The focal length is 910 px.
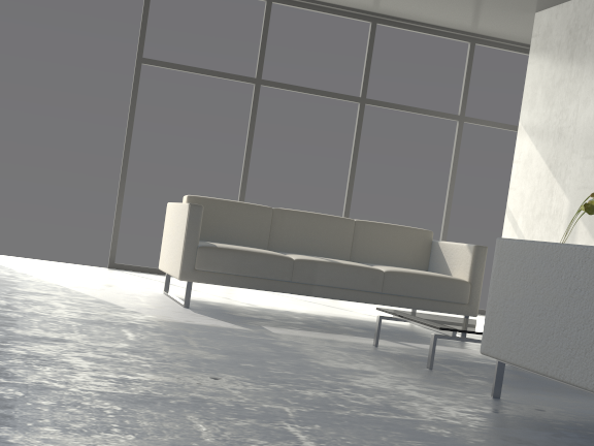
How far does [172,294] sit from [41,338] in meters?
2.46

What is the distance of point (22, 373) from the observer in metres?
2.56

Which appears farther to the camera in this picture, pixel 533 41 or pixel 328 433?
pixel 533 41

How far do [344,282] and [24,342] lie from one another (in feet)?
8.53

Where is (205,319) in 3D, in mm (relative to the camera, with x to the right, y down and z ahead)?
(-472, 499, 4696)

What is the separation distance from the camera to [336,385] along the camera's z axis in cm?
318

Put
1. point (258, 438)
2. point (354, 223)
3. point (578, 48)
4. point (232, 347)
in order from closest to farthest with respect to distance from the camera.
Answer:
point (258, 438)
point (232, 347)
point (354, 223)
point (578, 48)

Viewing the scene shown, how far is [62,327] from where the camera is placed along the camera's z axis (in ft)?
11.8

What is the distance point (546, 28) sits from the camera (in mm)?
7250

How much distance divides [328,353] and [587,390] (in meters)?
1.36

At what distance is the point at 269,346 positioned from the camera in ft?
13.1

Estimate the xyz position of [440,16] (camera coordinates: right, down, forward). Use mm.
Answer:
(1213, -1747, 7899)

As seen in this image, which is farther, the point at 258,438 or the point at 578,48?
the point at 578,48

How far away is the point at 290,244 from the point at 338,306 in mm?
1278

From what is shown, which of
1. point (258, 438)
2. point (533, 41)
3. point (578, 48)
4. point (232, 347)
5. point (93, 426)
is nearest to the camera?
point (93, 426)

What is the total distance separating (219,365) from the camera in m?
3.22

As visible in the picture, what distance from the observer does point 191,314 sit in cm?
484

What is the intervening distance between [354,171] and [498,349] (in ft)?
16.1

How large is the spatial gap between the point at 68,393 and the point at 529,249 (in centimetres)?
168

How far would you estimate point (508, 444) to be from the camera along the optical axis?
2.59 m

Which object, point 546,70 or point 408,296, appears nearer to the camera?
point 408,296

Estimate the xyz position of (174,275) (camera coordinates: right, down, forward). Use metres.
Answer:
(-0.71, 0.30, 5.27)

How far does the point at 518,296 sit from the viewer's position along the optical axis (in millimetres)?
3243
